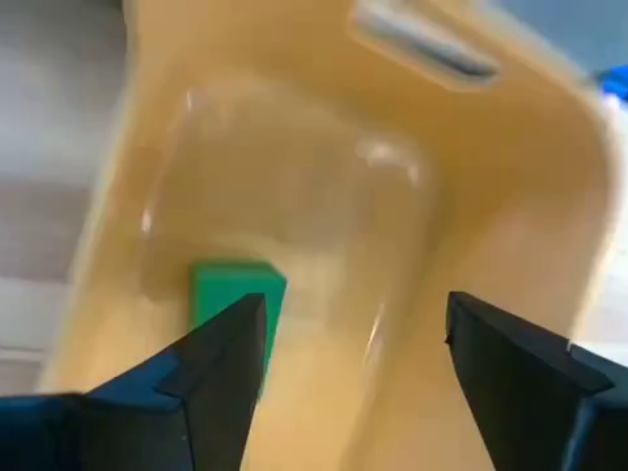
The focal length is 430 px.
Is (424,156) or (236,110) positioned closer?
(236,110)

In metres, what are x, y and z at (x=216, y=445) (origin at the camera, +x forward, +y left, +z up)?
(0.071, 0.016, -0.035)

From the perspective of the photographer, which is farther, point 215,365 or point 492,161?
point 492,161

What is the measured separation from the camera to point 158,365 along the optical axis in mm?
68

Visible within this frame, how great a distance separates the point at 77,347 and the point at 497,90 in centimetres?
16.5

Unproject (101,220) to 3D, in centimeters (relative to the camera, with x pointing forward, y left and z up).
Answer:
(14.9, 7.4, 0.5)

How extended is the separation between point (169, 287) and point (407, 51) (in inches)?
4.52

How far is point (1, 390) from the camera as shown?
146 millimetres

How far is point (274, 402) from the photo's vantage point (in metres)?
0.180

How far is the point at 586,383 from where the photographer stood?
0.198 feet

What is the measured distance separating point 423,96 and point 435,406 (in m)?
0.114

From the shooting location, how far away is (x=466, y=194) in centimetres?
17.6

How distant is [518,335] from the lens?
0.078 meters

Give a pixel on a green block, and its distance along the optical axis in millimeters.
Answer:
(221, 284), 146 millimeters

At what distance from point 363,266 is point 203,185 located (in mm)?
75

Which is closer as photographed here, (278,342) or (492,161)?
(492,161)

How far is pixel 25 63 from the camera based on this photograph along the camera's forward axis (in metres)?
0.136

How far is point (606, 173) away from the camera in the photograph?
131mm
